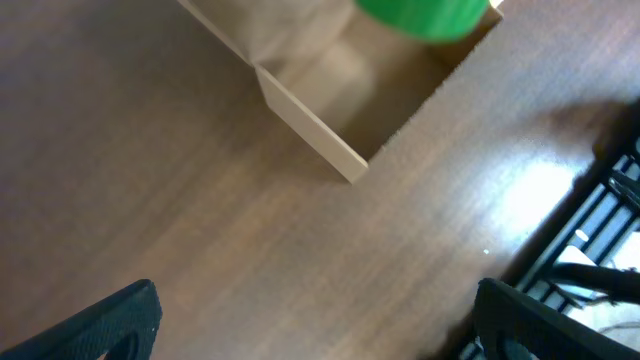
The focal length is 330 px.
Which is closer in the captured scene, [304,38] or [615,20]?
[304,38]

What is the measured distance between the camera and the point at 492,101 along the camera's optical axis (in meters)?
0.388

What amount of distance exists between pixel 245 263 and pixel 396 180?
193 mm

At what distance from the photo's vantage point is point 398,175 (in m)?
0.374

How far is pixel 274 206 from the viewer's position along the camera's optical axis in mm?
365

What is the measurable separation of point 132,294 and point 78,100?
0.394 metres

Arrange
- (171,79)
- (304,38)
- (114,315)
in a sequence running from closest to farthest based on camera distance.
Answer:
1. (114,315)
2. (304,38)
3. (171,79)

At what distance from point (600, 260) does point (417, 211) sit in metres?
0.202

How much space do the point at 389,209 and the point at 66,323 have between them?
329mm

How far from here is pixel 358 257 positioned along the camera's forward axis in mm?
361

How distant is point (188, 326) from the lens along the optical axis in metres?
0.347

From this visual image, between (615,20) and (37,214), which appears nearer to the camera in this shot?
(37,214)

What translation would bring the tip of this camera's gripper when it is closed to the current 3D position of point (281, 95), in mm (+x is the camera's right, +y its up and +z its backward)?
(-34, 110, -196)

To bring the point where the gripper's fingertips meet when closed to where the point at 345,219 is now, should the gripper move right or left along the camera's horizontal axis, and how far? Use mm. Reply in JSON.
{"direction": "right", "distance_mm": 29}

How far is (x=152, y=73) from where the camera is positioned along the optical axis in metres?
0.381

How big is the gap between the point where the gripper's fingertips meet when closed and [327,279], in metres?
0.272

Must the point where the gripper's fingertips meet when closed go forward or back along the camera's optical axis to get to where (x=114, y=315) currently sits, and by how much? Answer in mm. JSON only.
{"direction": "back", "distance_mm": 20}

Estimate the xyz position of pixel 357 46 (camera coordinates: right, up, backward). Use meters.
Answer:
(0.044, 0.163, -0.392)

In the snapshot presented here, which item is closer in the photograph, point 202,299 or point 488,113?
point 202,299

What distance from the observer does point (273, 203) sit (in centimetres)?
36.6

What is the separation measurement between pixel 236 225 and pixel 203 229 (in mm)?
37

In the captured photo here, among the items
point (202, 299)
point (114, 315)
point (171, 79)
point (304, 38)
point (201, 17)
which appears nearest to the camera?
point (114, 315)

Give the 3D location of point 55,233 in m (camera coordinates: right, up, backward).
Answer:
(-0.294, -0.058, -0.355)

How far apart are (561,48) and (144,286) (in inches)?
19.89

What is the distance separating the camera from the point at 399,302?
356 millimetres

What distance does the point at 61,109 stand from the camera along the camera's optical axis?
0.373 m

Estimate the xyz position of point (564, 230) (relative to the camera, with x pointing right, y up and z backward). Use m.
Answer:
(0.267, -0.054, -0.352)
